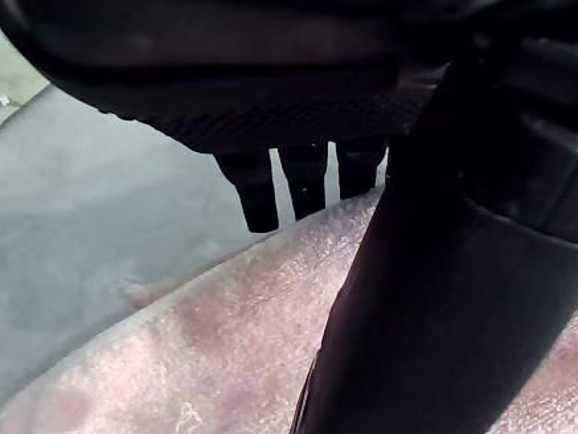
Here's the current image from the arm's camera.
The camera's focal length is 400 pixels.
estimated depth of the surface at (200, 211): 10in
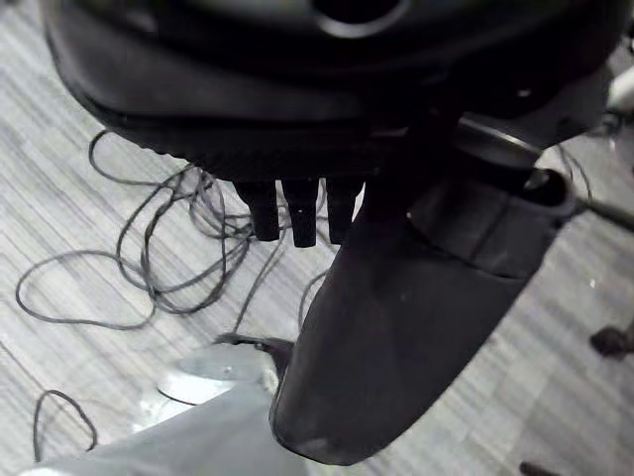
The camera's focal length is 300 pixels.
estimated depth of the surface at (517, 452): 26in
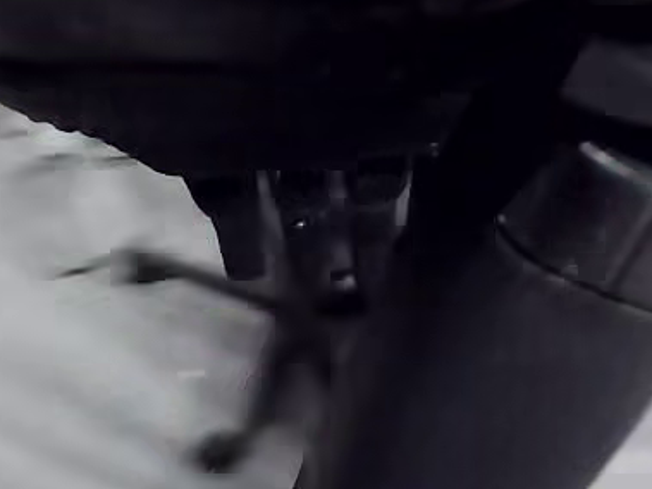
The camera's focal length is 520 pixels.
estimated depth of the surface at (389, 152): 3in
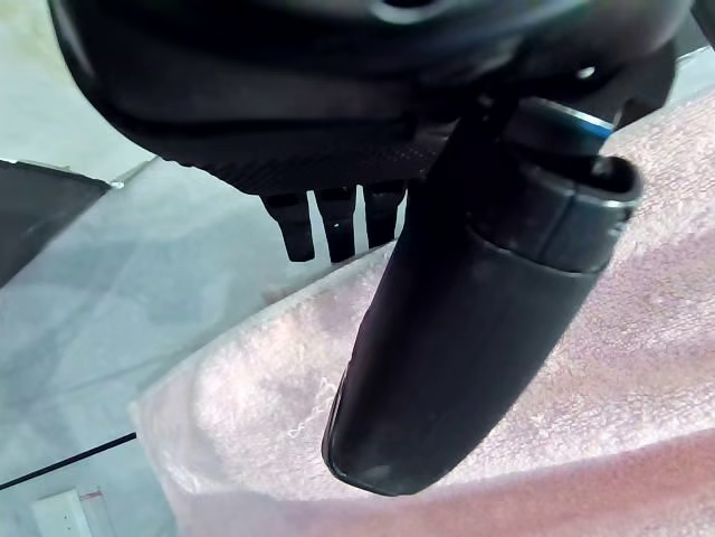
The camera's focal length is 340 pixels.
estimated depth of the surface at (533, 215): 2in
